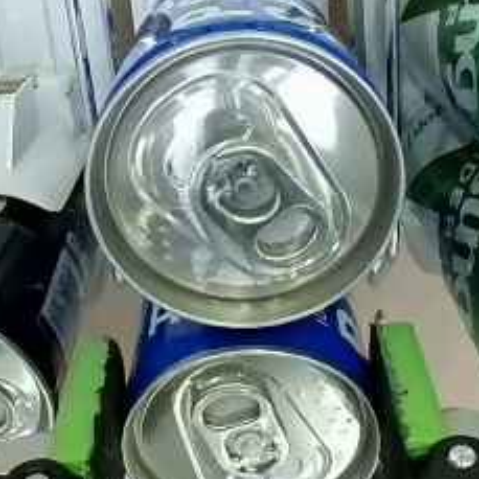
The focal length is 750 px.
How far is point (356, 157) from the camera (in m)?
0.125
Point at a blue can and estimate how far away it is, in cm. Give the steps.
Position in the image: (247, 436)
Edges: (127, 419), (372, 414)
Size in pixels = sqrt((372 - 127)^2 + (419 - 414)^2) = 245 px
Real size ≈ 4.6 cm
Distance from the camera = focal length * real size / size in pixels = 750 * 4.6 / 245 = 14.1 cm
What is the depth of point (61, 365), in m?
0.172
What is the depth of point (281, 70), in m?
0.122
